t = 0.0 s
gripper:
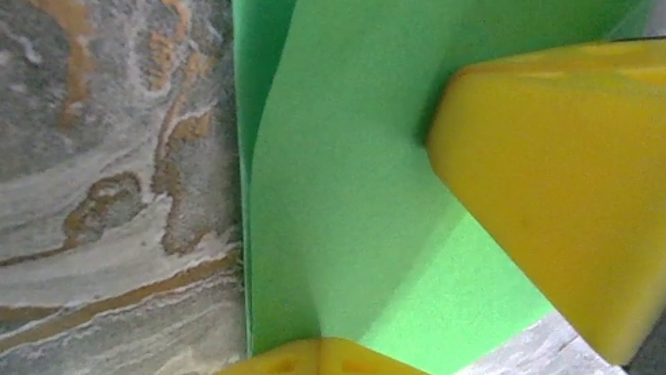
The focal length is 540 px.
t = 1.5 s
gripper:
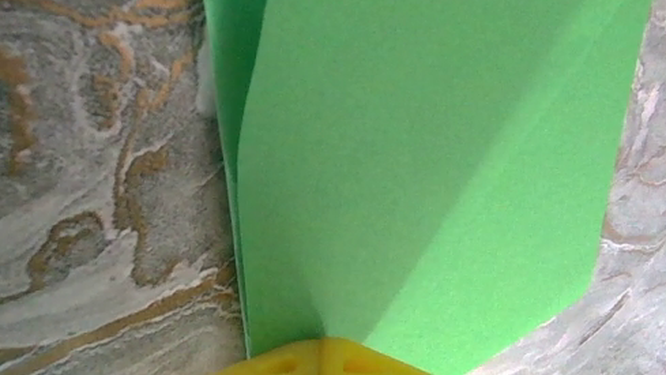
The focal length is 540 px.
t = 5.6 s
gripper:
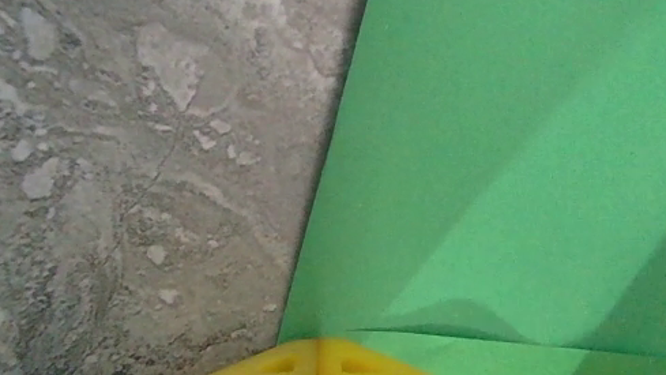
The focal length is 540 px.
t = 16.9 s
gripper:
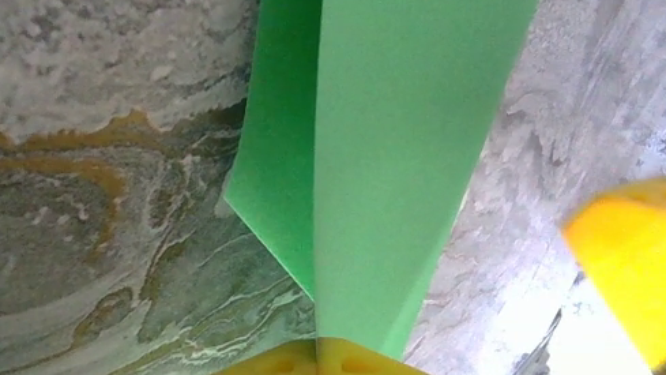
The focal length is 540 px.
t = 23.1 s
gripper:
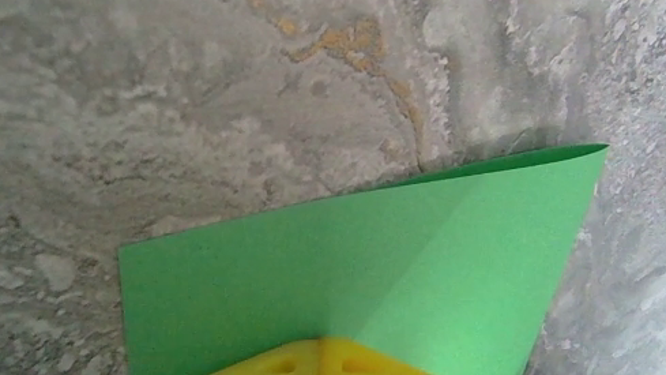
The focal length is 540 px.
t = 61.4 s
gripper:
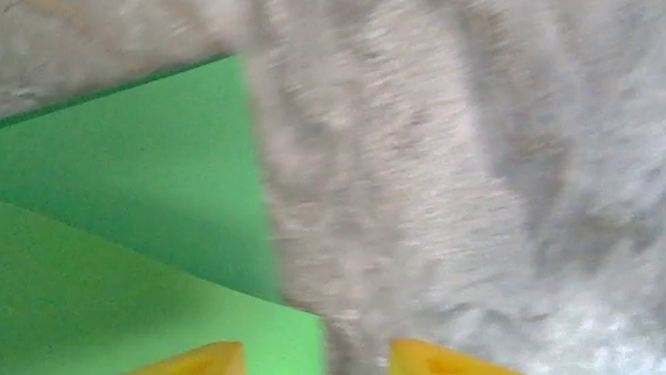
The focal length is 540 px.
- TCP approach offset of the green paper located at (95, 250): 1.1 centimetres
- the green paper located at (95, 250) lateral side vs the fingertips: left
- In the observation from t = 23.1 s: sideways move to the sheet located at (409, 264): right by 1.7 centimetres
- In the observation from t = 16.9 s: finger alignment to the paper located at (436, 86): right by 2.7 centimetres, up by 3.7 centimetres
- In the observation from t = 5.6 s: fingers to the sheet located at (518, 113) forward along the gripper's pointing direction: 2.9 centimetres
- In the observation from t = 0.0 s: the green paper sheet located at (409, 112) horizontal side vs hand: right
